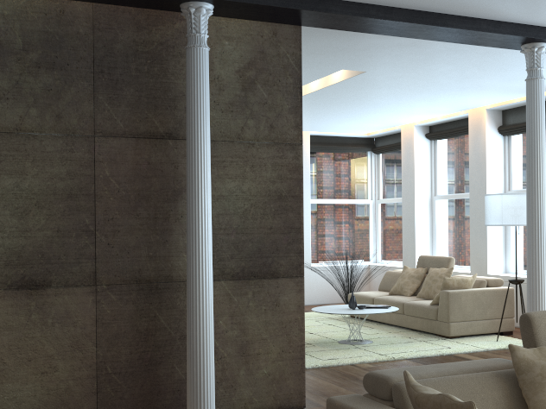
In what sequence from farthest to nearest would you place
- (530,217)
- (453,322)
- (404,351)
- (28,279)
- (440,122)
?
(440,122) > (453,322) > (404,351) > (530,217) > (28,279)

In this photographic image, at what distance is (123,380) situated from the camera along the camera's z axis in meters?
5.25

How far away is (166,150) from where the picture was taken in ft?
17.8

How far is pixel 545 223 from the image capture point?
20.7 ft

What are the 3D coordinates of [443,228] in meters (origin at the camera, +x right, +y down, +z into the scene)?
(2.73, 0.38, 12.14)

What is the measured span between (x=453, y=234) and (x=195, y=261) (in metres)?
7.53

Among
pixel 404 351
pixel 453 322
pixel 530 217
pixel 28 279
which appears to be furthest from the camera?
pixel 453 322

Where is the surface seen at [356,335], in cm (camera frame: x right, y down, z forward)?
(103, 162, 942)

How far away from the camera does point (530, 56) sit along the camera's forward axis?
20.9ft

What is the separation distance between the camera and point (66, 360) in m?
5.11

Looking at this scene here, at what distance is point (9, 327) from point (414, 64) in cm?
464

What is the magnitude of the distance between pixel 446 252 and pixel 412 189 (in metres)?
1.17

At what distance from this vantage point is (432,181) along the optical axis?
40.8ft

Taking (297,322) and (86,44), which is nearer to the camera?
(86,44)

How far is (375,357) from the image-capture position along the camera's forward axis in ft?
25.6

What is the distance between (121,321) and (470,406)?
310 centimetres

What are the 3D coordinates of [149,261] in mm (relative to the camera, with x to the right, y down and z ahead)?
(-849, 398, 5344)

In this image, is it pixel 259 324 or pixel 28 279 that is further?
pixel 259 324

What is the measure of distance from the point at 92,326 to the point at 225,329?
936 millimetres

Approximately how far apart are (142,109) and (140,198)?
62 cm

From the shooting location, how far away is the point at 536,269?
247 inches

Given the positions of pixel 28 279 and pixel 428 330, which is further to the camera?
pixel 428 330

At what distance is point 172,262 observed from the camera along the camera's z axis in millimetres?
5404
